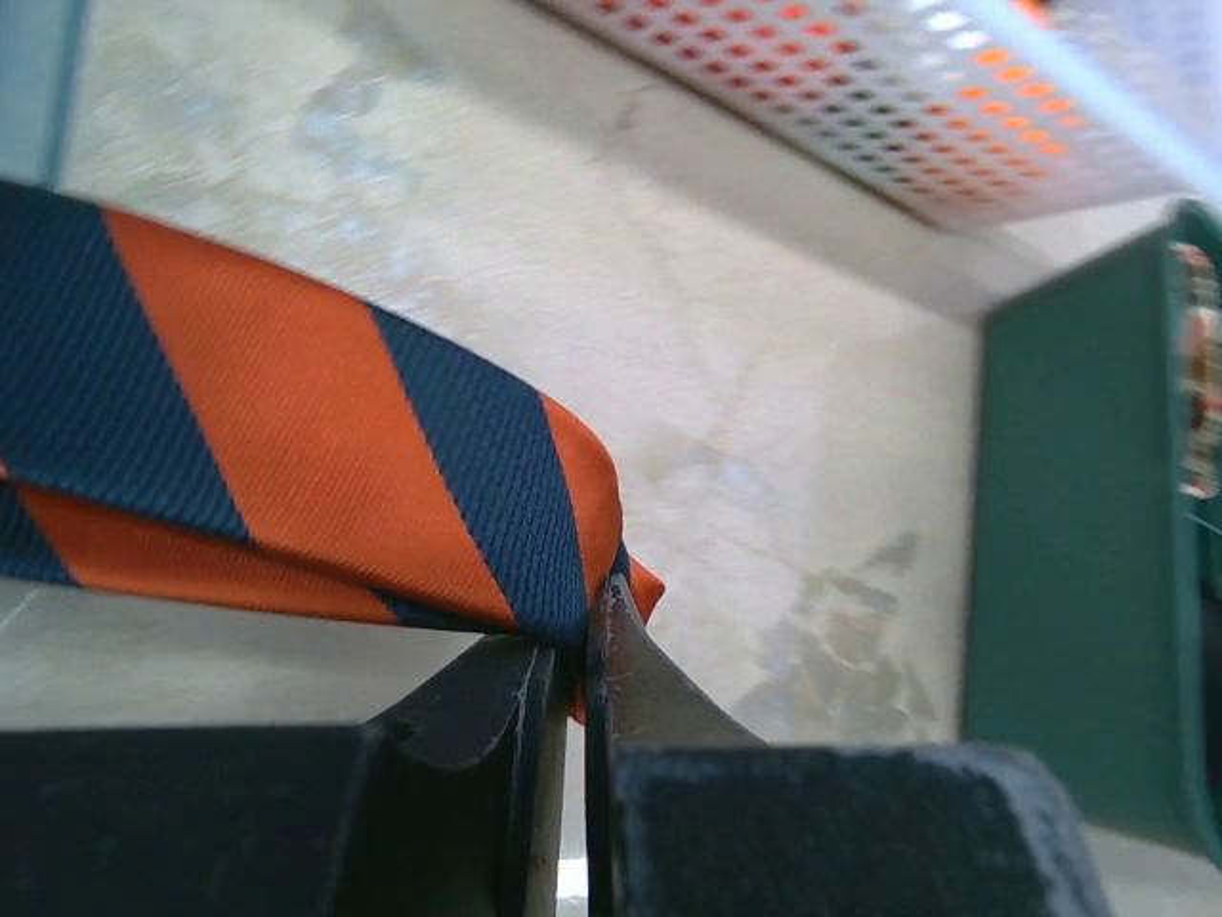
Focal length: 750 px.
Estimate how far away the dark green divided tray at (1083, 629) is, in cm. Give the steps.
True size ~ 20.5 cm
Edges: (1093, 260), (1093, 822)
Apparent size = 822 - 260 = 562 px
Distance = focal length * true size / apparent size = 750 * 20.5 / 562 = 27.4 cm
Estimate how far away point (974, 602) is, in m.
0.29
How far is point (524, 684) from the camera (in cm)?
8.9
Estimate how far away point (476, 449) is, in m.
0.11
